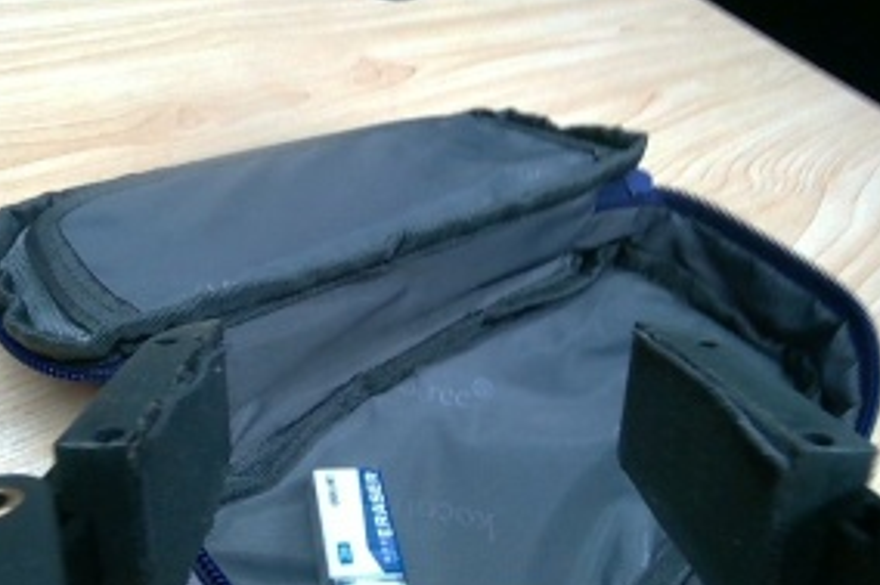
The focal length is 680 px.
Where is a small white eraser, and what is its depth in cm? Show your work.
Pixel: (360, 564)
Edges: (319, 564), (399, 554)
Size in the image = √((399 − 319)² + (564 − 554)²) = 81 px
Real size ≈ 1.8 cm
Distance from the camera = focal length × real size / size in the image = 680 × 1.8 / 81 = 15.1 cm
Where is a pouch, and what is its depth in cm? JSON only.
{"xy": [429, 261], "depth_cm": 19.7}
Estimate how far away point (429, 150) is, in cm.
24.1
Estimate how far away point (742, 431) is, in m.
0.075
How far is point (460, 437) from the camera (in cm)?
19.3
